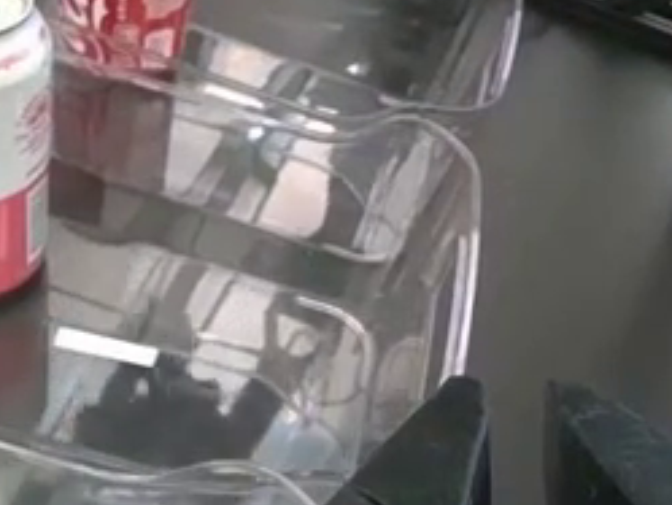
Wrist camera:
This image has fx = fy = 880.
- What's the z-distance of point (66, 31) from the camera?
- Depth: 48.0 cm.
- Is it point (371, 328) or point (303, 28) that's closer to the camera?
- Point (371, 328), I think.
- I'd like the distance from the camera to point (228, 193).
- About 45.6 cm from the camera.
- Find the distance between point (565, 49) and the camera.
- About 65.9 cm.
